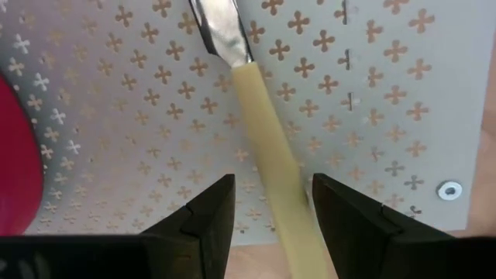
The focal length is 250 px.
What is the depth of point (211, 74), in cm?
10.0
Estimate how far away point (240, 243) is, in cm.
13.4
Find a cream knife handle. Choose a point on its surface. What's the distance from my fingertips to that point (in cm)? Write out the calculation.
Where the fingertips would meet: at (273, 183), depth ≈ 10.9 cm
Cream knife handle: at (302, 241), depth ≈ 11.5 cm
Forward = object depth − fingertip depth = 11.5 − 10.9 = 0.6 cm
Right of the fingertips ≈ 1.4 cm
Down from the fingertips ≈ 2.8 cm
Distance = √(forward² + right² + down²) = √(0.6² + 1.4² + 2.8²) = 3.2 cm
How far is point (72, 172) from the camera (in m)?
0.12
